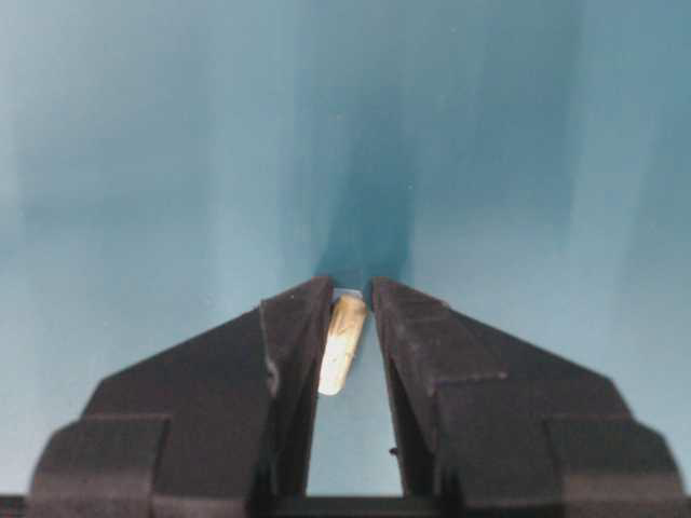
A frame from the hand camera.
Less than 3 inches from the camera: is that where the rod at <342, 343> is?
No

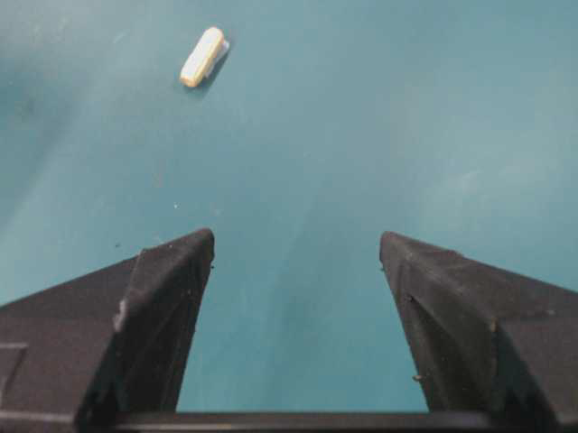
Less than 19 inches from the camera: is that where the small cream cylindrical rod at <203, 56> is?
Yes

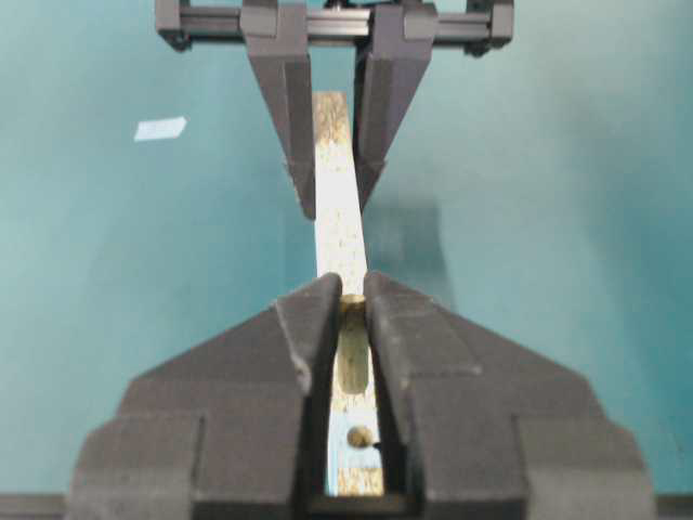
Less than 3 inches from the camera: is that where the rod at <354, 351> is?
No

